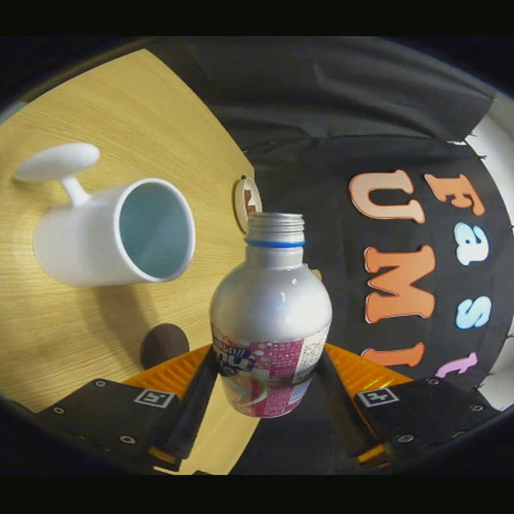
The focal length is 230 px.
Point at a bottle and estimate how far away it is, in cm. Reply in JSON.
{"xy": [272, 301], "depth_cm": 9.2}
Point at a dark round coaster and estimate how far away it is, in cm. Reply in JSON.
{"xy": [166, 344], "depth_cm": 26.0}
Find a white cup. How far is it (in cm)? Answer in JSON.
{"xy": [115, 236], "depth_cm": 9.3}
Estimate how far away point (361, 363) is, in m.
0.102
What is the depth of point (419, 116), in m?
0.606
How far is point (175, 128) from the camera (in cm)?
28.1
